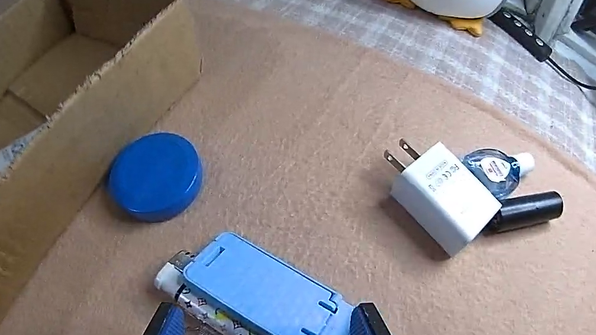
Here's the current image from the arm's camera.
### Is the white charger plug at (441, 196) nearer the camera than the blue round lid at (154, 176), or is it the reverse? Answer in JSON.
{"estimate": "white charger plug"}

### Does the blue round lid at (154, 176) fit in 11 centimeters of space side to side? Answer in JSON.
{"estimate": true}

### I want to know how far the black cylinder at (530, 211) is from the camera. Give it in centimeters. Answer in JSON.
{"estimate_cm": 15.9}

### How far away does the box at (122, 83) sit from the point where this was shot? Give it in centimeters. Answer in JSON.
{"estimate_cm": 16.0}

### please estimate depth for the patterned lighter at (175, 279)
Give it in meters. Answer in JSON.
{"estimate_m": 0.156}

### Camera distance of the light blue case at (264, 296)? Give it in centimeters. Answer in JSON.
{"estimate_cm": 15.0}

